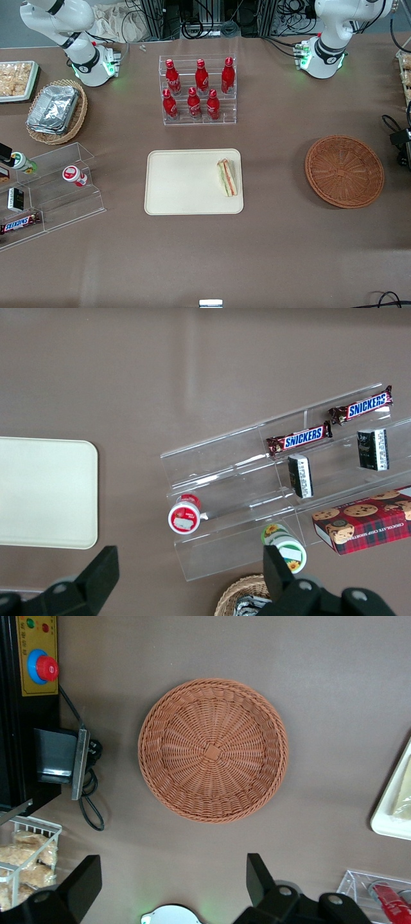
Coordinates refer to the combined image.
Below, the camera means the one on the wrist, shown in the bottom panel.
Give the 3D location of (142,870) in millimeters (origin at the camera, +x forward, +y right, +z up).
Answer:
(669, -173, -264)

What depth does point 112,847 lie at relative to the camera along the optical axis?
2.126 feet

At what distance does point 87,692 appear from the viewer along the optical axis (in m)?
0.514

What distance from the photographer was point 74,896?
0.367 ft

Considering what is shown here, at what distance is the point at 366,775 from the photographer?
539 mm

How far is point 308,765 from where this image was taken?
539 millimetres

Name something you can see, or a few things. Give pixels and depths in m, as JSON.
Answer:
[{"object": "tray", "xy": [385, 820], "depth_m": 0.568}, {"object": "basket", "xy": [213, 750], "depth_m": 0.522}]

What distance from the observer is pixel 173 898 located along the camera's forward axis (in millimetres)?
695

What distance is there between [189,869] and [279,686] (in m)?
0.495

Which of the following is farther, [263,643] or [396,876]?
[396,876]

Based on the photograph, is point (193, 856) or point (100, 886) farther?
point (193, 856)

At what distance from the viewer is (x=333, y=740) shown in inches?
20.37

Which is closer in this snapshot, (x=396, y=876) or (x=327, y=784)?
(x=327, y=784)

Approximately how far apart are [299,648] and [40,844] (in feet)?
2.363

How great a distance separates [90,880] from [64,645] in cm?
52.1

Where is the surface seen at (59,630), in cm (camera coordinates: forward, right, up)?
(47.7, -28.4, 27.7)

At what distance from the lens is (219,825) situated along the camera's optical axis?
0.606 metres

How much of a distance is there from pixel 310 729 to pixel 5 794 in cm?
59.8
